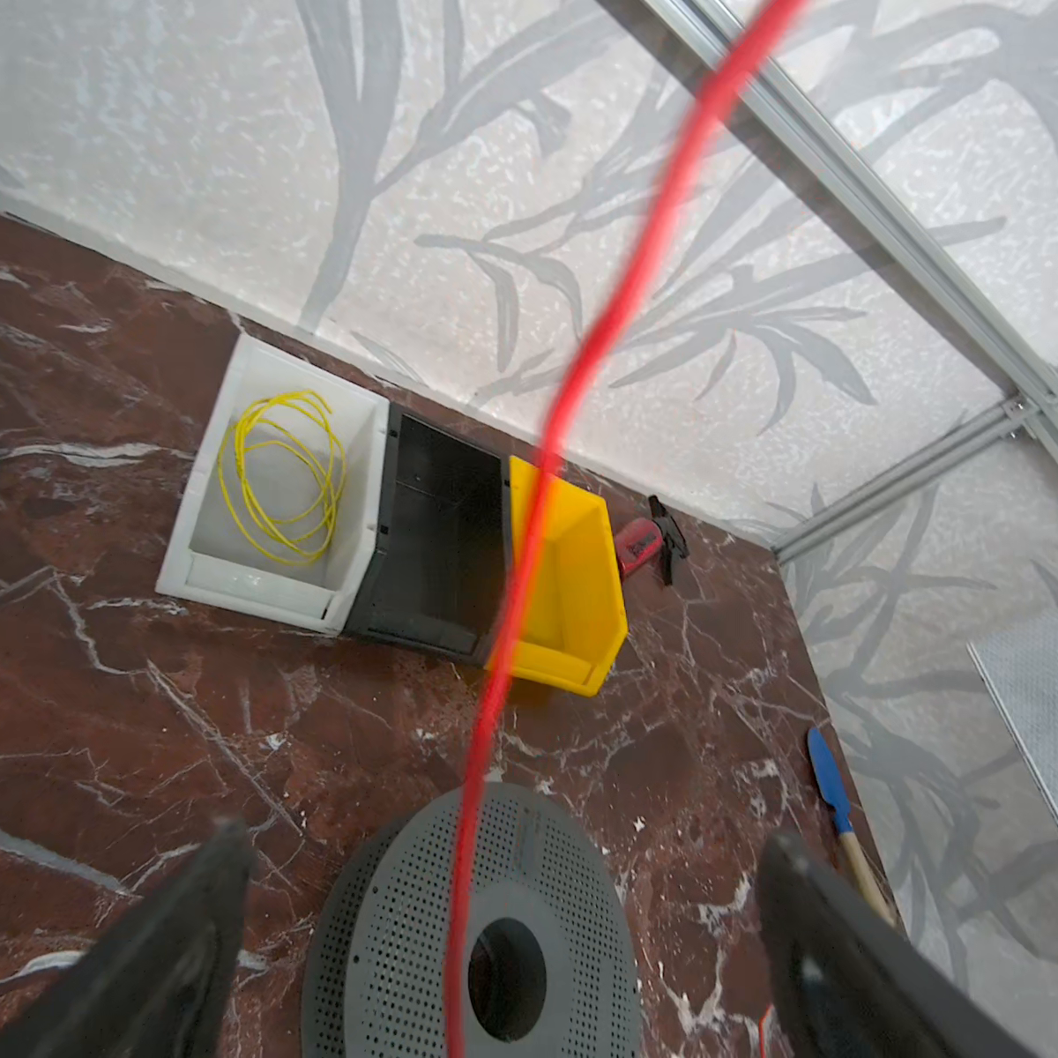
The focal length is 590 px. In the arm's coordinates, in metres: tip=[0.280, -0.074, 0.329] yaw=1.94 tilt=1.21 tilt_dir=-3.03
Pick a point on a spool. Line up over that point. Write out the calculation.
Spool: pixel (383, 924)
Spot straight below the gripper: (145, 981)
Error right in the picture ≈ 0.099 m
Error up in the picture ≈ 0.022 m
Picture right, in the arm's axes = (cos(yaw), sin(yaw)) = (cos(1.94), sin(1.94)) = (-0.361, 0.933)
Picture up, in the arm's axes = (-sin(yaw), cos(yaw)) = (-0.933, -0.361)
Move = error right * picture right + error up * picture up = 0.099 * (-0.361, 0.933) + 0.022 * (-0.933, -0.361) = (-0.056, 0.084) m
New position = tip + move = (0.280, -0.074) + (-0.056, 0.084) = (0.224, 0.010) m
Distance to move = sqrt((-0.056)^2 + 0.084^2) = 0.101 m
Lined up to begin with (within 0.02 m)? 0.101 >= 0.02, so no
